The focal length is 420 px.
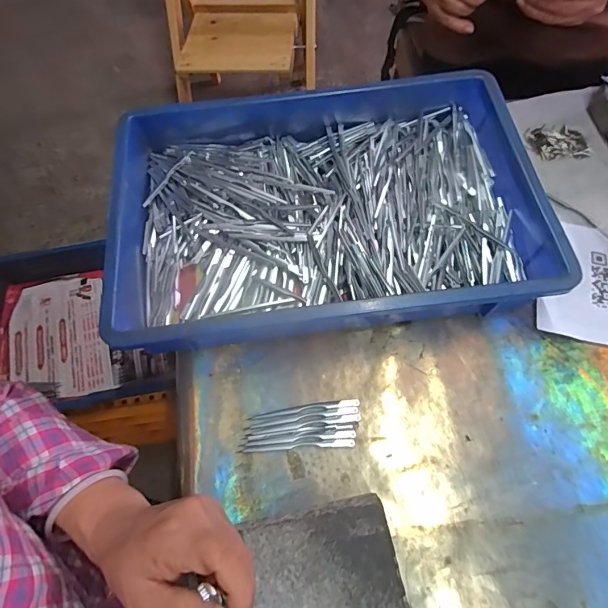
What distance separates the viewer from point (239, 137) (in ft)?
1.728

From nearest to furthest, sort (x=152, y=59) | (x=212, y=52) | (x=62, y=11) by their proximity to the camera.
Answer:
1. (x=212, y=52)
2. (x=152, y=59)
3. (x=62, y=11)

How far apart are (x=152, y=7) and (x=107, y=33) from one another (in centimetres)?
31.7

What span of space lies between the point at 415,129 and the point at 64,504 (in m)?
0.523

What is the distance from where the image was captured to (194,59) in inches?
38.67

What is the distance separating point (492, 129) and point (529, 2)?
14.9 centimetres

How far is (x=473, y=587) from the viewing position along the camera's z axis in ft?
1.122

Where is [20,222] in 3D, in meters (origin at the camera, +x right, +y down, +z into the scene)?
(-0.777, -0.223, 1.149)

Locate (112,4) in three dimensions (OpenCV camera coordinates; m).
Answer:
(-0.685, -1.069, 1.500)

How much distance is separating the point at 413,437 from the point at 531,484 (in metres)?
0.108

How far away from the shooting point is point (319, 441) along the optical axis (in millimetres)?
397

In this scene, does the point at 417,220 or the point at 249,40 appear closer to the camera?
the point at 417,220

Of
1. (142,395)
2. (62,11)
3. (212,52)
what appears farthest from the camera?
(62,11)

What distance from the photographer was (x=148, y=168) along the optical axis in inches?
20.15

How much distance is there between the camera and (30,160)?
123.5cm

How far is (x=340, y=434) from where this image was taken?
39.7cm

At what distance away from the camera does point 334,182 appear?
1.596 feet

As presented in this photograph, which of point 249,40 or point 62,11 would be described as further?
point 62,11

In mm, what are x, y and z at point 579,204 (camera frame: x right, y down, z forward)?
(322, -117, 491)

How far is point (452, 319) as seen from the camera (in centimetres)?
44.0

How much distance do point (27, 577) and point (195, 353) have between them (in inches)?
8.73

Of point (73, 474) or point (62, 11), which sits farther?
point (62, 11)

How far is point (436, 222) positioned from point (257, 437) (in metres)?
0.288
